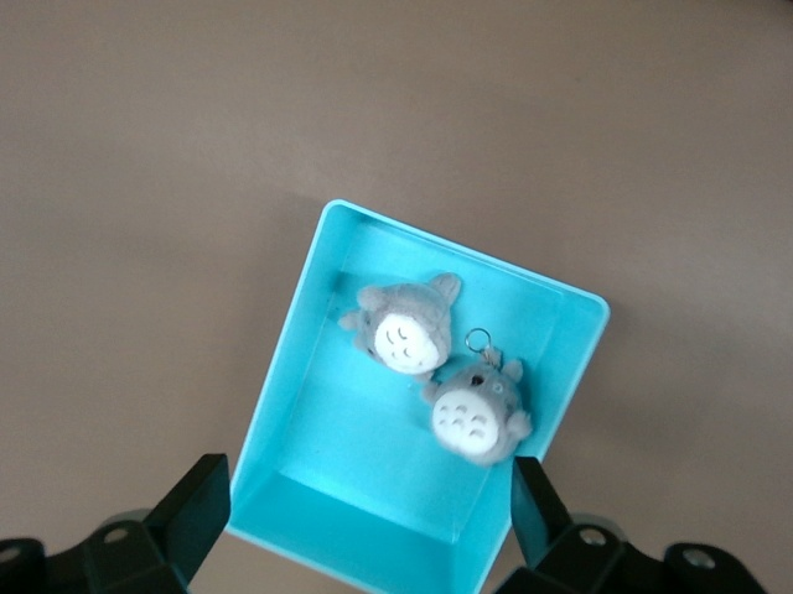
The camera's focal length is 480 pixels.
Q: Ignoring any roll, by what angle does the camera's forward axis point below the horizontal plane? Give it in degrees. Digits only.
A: 80
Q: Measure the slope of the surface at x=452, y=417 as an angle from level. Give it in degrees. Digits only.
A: 24
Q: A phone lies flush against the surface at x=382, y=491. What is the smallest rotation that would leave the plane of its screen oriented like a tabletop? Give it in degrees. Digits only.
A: 0
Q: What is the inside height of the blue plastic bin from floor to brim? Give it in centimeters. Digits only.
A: 9.6
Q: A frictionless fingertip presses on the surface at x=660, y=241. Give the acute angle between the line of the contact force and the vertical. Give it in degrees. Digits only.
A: 0
